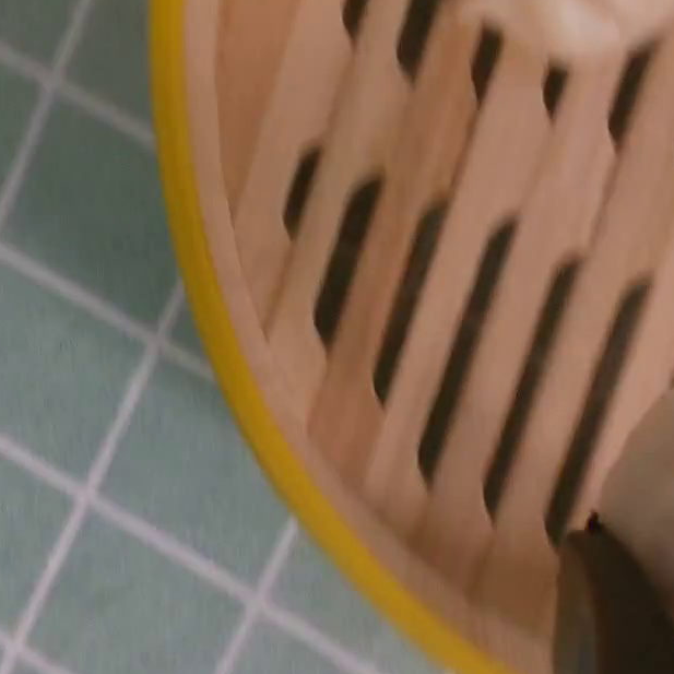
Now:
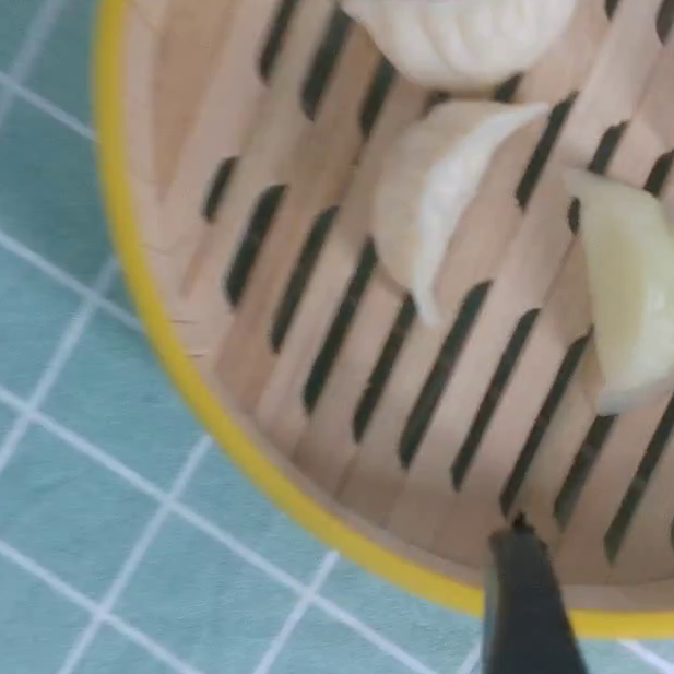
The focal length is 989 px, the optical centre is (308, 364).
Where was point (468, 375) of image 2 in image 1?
[622, 404]
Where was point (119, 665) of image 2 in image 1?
out of view
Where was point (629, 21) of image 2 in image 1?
out of view
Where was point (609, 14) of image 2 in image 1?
out of view
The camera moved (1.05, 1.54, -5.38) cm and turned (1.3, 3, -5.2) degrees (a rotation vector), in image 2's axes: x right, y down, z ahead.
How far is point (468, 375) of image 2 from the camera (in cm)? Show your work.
Match in image 1: (622, 404)
Lens distortion: small
With the camera's turn undone = (622, 404) rotated by (-1.3, -3, 5.2) degrees = (561, 451)
Disparity in x = 561 - 468 = 93 px
Pixels from centre = 561 - 308 = 253 px
Depth = (focal length * move right - pixels from centre * move ahead) / disparity = (989 * 1.05 - 253 * (-5.38)) / 93 = (1038.45 - (-1361.14)) / 93 = 2399.59 / 93 = 25.8 cm
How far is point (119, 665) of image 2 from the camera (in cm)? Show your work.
Match in image 1: out of view, so can't triangulate
Estimated depth ≈ 30.1 cm
